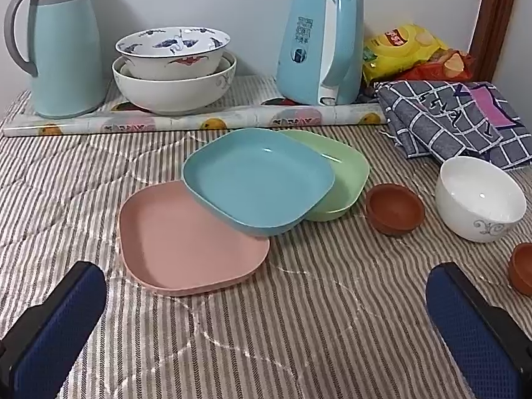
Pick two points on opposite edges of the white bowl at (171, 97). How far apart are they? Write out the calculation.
Real span ≈ 16.8 cm
Opposite edges: (118, 87), (231, 82)
Span in the image = √((231 - 118)² + (87 - 82)²) = 113 px
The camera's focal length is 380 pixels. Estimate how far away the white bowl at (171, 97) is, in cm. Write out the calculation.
Depth = focal length · real span / span in the image = 380 · 16.8 / 113 = 56.5 cm
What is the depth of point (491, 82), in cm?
80.5
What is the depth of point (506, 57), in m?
0.74
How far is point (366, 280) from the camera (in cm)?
36.6
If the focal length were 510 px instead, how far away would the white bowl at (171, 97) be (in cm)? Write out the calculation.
Depth = focal length · real span / span in the image = 510 · 16.8 / 113 = 75.8 cm
